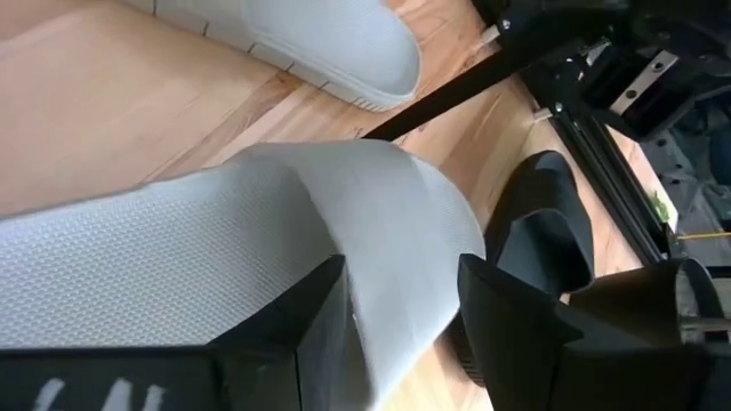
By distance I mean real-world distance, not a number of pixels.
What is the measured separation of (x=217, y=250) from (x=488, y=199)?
0.269 meters

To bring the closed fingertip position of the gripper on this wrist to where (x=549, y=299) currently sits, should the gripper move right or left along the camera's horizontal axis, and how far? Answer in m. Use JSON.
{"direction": "right", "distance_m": 0.026}

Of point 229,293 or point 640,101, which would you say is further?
point 640,101

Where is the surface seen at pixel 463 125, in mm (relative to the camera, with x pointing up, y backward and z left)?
(76, -344, -84)

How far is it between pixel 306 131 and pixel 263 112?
0.099ft

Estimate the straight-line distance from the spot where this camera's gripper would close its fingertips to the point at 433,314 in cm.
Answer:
3.8

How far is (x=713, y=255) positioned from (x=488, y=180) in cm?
392.1

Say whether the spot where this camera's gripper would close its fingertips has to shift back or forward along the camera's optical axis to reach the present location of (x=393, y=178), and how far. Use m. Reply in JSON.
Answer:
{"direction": "forward", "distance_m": 0.034}

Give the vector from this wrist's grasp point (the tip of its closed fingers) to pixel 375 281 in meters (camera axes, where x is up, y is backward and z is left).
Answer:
(-0.006, -0.014, 0.010)

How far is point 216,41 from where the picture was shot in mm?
223

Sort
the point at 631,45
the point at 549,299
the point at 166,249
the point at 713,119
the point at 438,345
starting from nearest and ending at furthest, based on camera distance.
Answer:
the point at 549,299 → the point at 166,249 → the point at 631,45 → the point at 438,345 → the point at 713,119

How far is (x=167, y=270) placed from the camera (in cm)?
12.1

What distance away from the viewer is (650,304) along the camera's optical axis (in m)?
0.315

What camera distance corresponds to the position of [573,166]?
451 mm

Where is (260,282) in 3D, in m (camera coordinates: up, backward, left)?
(-0.027, -0.129, 0.039)

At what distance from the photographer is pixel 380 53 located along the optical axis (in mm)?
274

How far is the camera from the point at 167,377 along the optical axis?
0.035 metres

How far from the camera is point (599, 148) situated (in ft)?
1.545

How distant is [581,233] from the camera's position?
313mm

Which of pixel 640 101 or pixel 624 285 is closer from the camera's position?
pixel 640 101

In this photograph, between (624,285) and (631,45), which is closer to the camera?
(631,45)

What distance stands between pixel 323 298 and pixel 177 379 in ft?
0.136

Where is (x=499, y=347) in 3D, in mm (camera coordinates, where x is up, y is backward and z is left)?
(-31, -80, -28)

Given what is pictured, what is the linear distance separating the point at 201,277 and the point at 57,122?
0.387 feet

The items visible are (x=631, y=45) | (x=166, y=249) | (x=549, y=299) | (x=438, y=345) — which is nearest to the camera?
(x=549, y=299)

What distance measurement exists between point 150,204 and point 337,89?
16.3 centimetres

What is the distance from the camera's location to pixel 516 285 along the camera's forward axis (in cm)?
8.3
